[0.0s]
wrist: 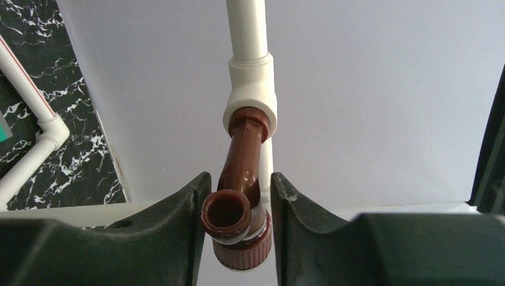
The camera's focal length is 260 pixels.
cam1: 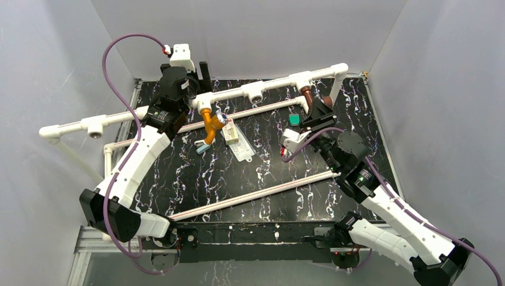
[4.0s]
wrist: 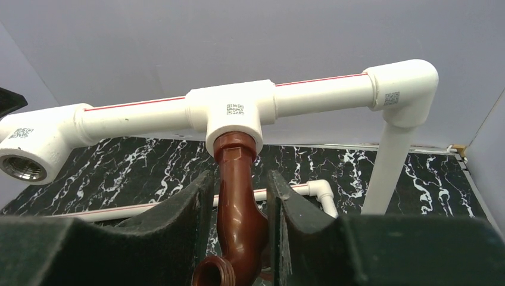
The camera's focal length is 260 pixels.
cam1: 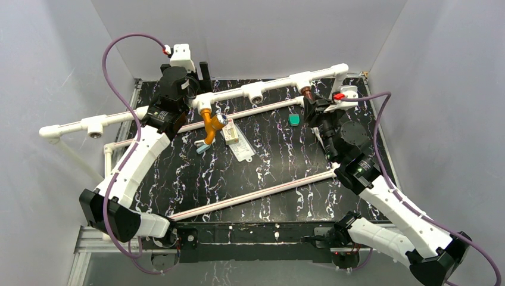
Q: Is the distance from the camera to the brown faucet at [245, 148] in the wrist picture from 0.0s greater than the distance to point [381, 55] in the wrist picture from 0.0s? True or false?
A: False
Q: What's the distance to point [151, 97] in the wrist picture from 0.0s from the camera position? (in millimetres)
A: Point [151, 97] in the wrist picture from 0.0s lies at roughly 619mm from the camera.
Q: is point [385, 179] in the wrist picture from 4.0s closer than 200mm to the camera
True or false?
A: False
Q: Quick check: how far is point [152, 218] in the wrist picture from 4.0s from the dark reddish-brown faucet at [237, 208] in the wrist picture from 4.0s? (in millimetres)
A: Going straight from point [152, 218] in the wrist picture from 4.0s to the dark reddish-brown faucet at [237, 208] in the wrist picture from 4.0s covers 57mm.
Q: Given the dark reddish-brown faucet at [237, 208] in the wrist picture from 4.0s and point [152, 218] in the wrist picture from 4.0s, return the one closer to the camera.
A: Of the two, the dark reddish-brown faucet at [237, 208] in the wrist picture from 4.0s and point [152, 218] in the wrist picture from 4.0s, the one nearest the camera is point [152, 218] in the wrist picture from 4.0s.
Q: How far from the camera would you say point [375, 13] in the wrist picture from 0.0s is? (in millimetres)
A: Seen from the camera, point [375, 13] in the wrist picture from 0.0s lies at a depth of 538mm.
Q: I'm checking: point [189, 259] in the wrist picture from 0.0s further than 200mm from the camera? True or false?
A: False
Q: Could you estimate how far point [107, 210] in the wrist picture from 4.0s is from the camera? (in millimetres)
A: The camera sees point [107, 210] in the wrist picture from 4.0s at a depth of 578mm.
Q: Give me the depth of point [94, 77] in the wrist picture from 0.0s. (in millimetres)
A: From the lens, point [94, 77] in the wrist picture from 0.0s is about 586mm away.
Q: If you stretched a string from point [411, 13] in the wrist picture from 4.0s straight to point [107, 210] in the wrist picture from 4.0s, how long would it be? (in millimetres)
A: The direct distance between point [411, 13] in the wrist picture from 4.0s and point [107, 210] in the wrist picture from 4.0s works out to 746mm.
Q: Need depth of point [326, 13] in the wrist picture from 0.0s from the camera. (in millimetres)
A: Point [326, 13] in the wrist picture from 0.0s lies at roughly 539mm from the camera.
